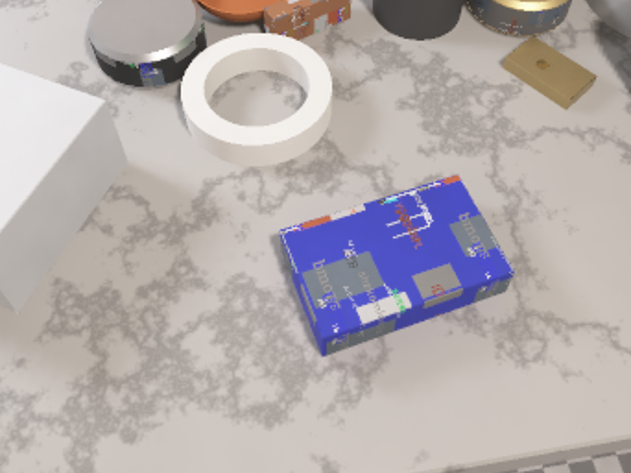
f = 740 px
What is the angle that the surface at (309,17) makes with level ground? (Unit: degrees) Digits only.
89

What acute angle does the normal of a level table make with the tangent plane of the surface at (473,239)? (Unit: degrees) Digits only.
90

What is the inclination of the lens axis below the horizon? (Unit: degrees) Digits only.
59

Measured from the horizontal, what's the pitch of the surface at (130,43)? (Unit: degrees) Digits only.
1

